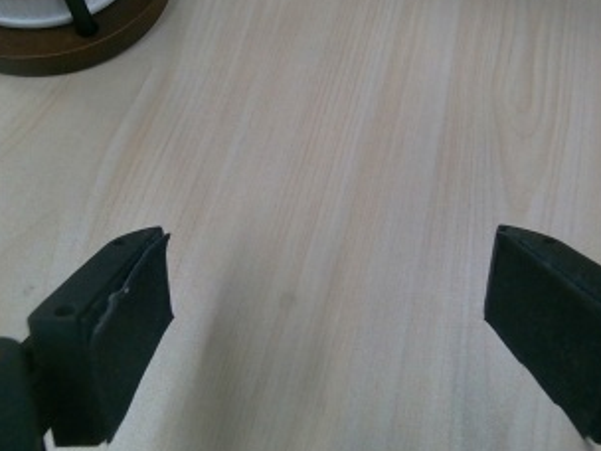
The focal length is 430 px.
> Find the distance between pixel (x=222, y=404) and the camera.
Relative to the camera, pixel (x=222, y=404) sits at a depth of 0.132 metres.
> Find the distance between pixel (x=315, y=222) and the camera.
Relative to the camera, pixel (x=315, y=222) sits at a depth of 0.159 metres.
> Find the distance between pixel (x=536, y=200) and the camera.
Relative to the camera, pixel (x=536, y=200) sits at a depth of 0.176 metres.
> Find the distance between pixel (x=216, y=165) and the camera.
Relative to the camera, pixel (x=216, y=165) sits at a depth of 0.162 metres.
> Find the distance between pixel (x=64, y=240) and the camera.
Relative to the camera, pixel (x=64, y=240) sits at a depth of 0.144 metres.
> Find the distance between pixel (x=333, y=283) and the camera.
Relative to the camera, pixel (x=333, y=283) sits at a depth of 0.151 metres.
